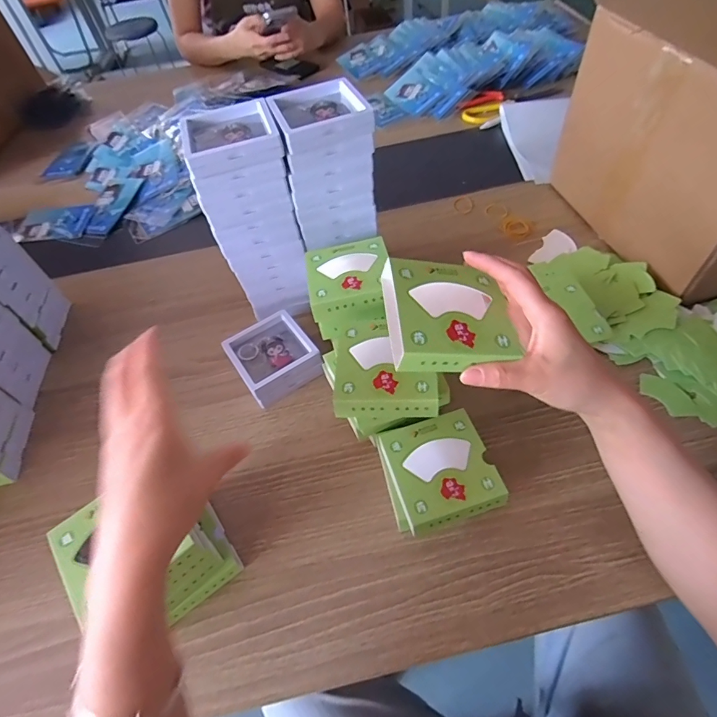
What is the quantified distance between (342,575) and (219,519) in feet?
0.451

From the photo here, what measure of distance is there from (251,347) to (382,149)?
58.6cm

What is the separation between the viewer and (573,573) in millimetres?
375

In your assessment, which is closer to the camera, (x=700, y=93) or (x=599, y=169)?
(x=700, y=93)

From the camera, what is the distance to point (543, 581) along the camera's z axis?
37.4 centimetres

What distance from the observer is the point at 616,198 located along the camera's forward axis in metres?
0.555

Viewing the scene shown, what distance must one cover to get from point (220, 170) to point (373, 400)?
10.06 inches

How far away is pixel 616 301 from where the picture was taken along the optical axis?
1.677ft

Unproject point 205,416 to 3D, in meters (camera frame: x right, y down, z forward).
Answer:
(-0.179, 0.068, 0.497)

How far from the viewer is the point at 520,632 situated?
1.159ft

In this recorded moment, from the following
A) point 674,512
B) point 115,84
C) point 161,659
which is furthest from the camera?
point 115,84

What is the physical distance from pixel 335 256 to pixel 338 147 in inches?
4.30

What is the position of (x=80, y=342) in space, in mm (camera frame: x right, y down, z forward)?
(-386, -22, 590)

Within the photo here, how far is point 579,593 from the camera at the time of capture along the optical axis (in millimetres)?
366

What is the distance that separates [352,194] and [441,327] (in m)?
0.228

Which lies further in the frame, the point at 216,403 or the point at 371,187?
the point at 216,403

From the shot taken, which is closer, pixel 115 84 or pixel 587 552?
pixel 587 552

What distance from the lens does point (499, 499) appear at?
0.378 metres

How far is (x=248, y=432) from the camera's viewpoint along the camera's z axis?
48.5cm

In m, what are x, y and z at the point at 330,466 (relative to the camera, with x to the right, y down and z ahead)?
(-0.029, 0.115, 0.454)

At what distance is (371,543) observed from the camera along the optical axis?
0.407m

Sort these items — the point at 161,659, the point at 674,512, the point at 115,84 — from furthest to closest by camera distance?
the point at 115,84 → the point at 674,512 → the point at 161,659

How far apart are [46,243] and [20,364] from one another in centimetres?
30.7
